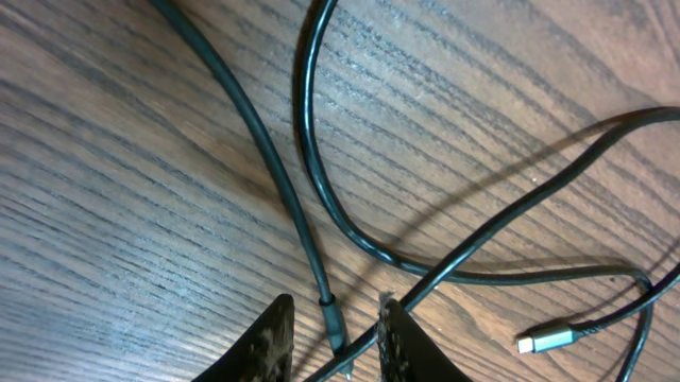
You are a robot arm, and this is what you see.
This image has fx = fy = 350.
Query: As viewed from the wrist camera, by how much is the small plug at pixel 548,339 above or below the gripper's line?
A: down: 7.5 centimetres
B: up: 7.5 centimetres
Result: A
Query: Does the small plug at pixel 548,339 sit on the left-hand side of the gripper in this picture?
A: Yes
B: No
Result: B
